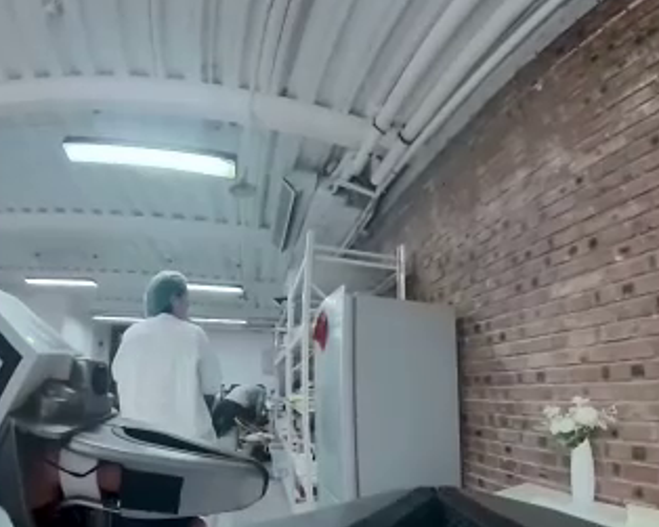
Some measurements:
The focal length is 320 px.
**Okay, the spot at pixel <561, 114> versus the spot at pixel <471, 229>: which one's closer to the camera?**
the spot at pixel <561, 114>

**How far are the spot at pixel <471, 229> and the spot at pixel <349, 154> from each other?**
1.13 m

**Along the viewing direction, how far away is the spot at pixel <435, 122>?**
1.61 m

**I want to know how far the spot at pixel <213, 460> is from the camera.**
0.15 m

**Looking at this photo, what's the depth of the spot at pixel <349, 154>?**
2.25 m

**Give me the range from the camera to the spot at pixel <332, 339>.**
1.28 m

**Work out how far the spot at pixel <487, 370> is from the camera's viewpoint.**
1.14 m

